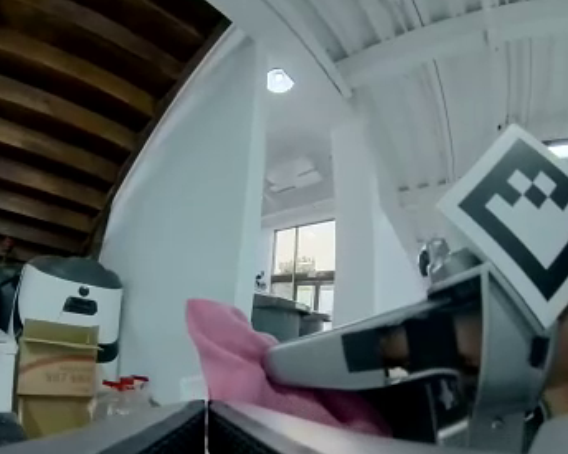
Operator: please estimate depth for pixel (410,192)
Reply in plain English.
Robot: Roughly 3.16 m from the viewpoint.
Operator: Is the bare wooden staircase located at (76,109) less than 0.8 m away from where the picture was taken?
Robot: no
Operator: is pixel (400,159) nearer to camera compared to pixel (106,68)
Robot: no
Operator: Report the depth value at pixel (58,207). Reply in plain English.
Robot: About 1.46 m.
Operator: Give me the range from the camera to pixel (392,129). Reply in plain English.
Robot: The camera is 2.29 m from pixel (392,129).
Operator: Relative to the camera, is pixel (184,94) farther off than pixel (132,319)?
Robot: yes
